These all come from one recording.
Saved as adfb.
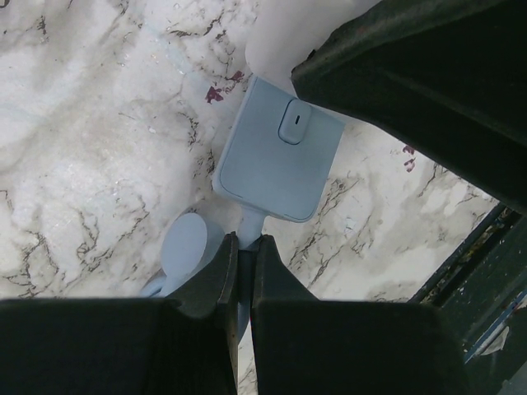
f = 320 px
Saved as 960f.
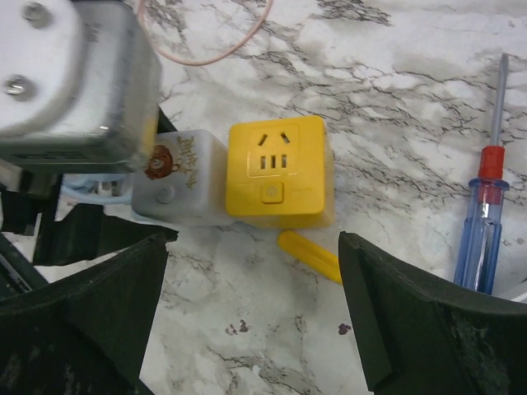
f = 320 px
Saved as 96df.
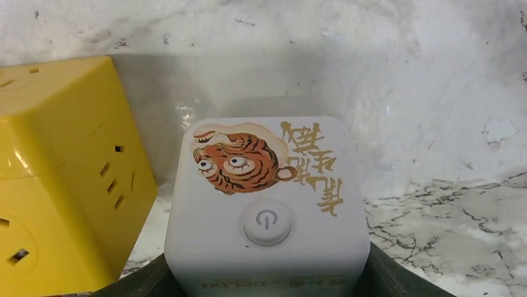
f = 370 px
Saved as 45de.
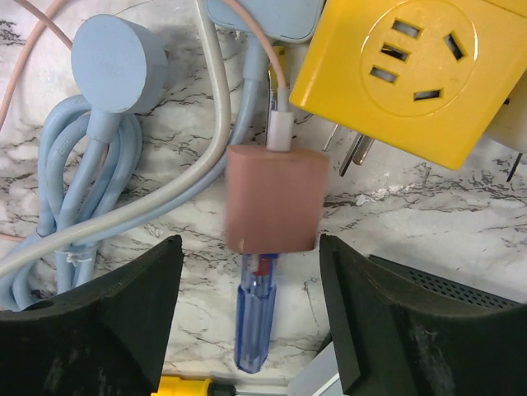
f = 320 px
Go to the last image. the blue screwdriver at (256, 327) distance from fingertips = 5.9cm.
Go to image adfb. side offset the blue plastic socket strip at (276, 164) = 1.1cm right.
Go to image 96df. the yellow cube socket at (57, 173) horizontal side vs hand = Left.
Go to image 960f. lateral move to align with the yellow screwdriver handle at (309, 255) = 3.9cm right.
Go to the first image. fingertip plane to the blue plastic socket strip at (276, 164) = 1.1cm.
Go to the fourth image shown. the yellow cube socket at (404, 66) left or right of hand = Right.
